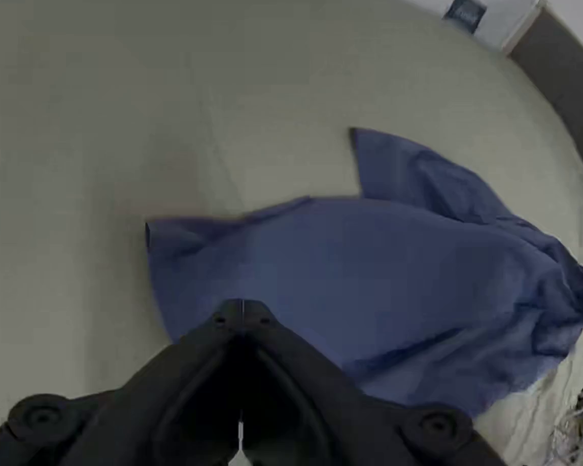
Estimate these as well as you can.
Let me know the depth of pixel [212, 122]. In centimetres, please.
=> 24.5 centimetres.
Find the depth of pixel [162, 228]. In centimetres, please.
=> 19.6 centimetres.
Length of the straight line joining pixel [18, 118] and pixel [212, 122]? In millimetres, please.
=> 202 millimetres.
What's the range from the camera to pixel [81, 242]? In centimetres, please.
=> 17.3 centimetres.
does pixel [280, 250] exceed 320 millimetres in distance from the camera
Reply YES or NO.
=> NO.
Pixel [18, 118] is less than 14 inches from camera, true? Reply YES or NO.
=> YES.
